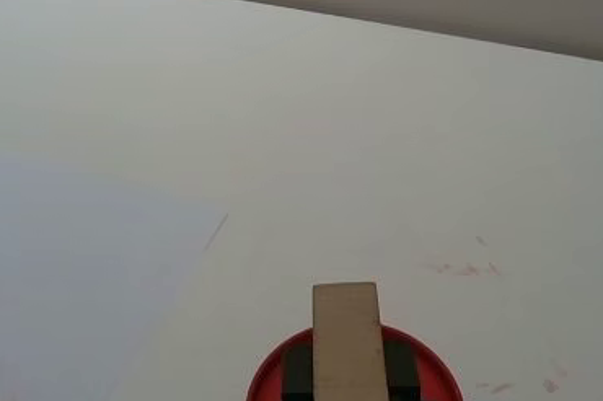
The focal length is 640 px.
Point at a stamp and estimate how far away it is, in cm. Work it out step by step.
Location: (346, 325)
Opposite edges: (314, 388), (389, 384)
Apparent span = √((389 - 314)² + (388 - 384)²) = 75 px
True span ≈ 1.7 cm
Distance from the camera = focal length · true span / apparent span = 640 · 1.7 / 75 = 14.5 cm
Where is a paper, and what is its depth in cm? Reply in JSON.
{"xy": [7, 277], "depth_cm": 24.5}
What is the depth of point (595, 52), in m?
0.387
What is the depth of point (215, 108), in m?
0.320
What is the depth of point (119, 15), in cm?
38.7
